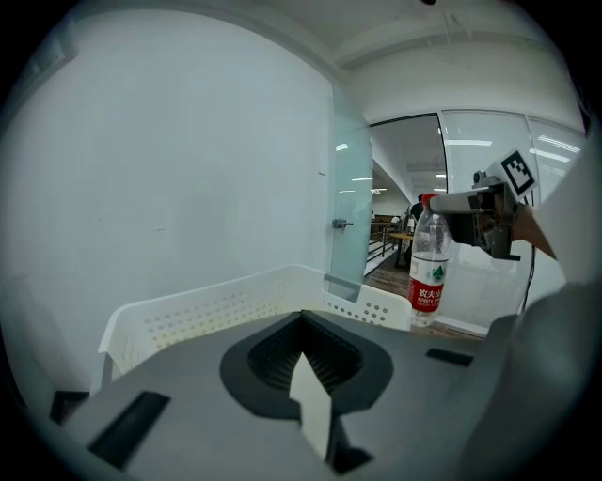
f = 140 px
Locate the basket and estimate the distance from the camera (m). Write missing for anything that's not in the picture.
(234, 298), 0.241 m

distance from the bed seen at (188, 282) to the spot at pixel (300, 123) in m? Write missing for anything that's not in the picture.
missing

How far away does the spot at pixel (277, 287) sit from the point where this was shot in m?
0.316 m

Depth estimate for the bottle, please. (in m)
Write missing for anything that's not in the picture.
0.165 m

